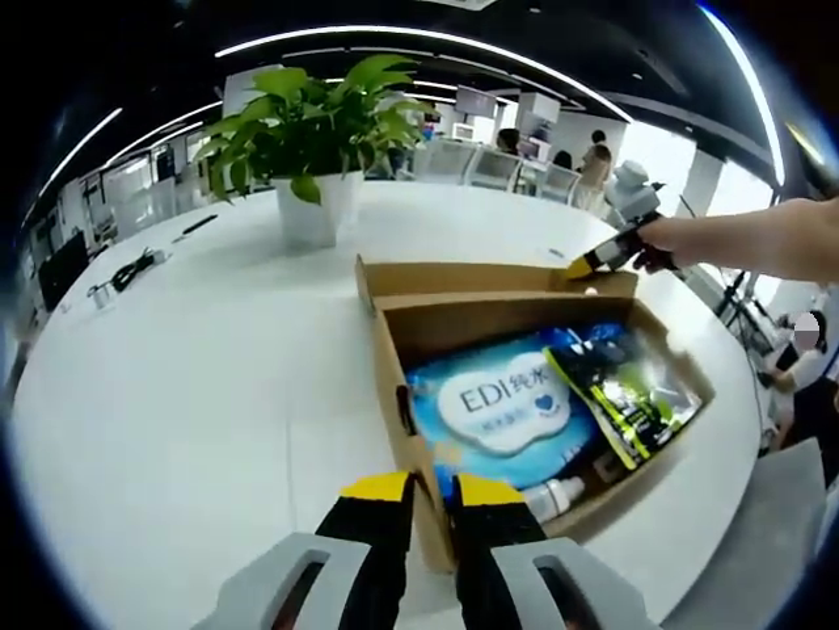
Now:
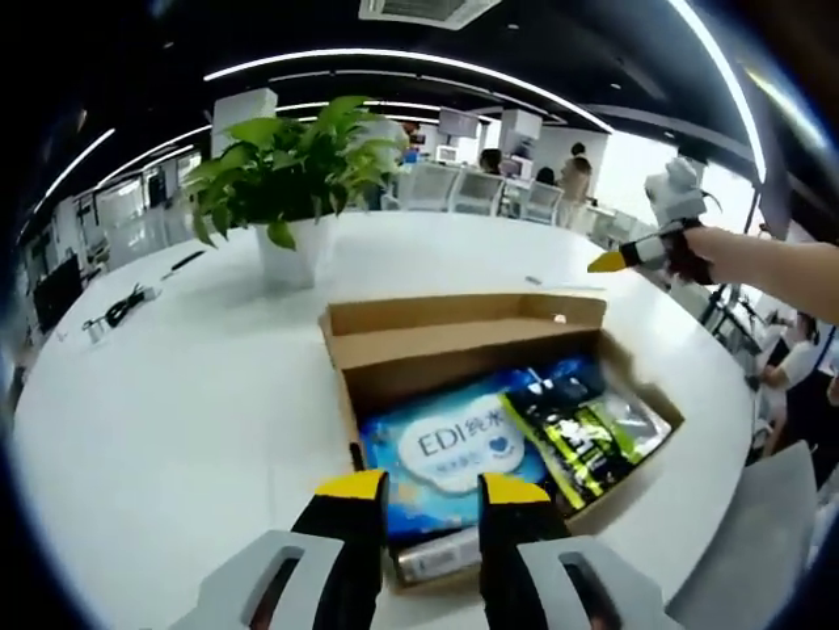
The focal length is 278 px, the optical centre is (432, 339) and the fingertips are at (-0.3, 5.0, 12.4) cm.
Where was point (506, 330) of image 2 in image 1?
[543, 290]
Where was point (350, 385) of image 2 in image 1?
[391, 329]
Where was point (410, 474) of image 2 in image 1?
[452, 432]
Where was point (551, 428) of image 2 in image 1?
[596, 388]
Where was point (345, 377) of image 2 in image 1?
[386, 320]
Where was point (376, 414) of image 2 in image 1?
[414, 366]
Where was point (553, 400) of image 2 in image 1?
[595, 361]
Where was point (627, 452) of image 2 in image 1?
[667, 419]
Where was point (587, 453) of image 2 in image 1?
[633, 415]
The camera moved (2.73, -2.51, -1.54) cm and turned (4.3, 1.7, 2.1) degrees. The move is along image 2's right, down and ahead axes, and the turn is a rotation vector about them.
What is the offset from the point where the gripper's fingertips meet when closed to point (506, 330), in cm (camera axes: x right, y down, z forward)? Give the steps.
Same point in image 1: (543, 290)
Lens distortion: too large to triangulate
Depth by eye ≈ 32.8 cm
Right of the camera ≈ 8.9 cm
Down from the camera ≈ -1.1 cm
Offset = (right, down, depth) - fingertips = (8.9, -1.1, 32.8) - (-0.3, 5.0, 12.4) = (9.2, -6.1, 20.4) cm
Between the fingers? no
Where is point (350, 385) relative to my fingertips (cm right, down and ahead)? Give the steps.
Same point in image 1: (391, 329)
Lens distortion: small
Corrected for the turn = (391, 329) rotated by (-4.3, -1.7, -2.1) degrees = (383, 352)
Disparity in x = 383 - 350 = 33 px
Pixels from centre = 383 - 432 = -49 px
Depth = (focal length × move right - pixels from centre × move ahead) / disparity = (278 × 2.73 - (-49) × (-1.54)) / 33 = (758.94 - 75.46) / 33 = 683.48 / 33 = 20.7 cm
Right of the camera ≈ -6.4 cm
Down from the camera ≈ 3.5 cm
Offset = (right, down, depth) - fingertips = (-6.4, 3.5, 20.7) - (-0.3, 5.0, 12.4) = (-6.1, -1.5, 8.3) cm
Between the fingers? no
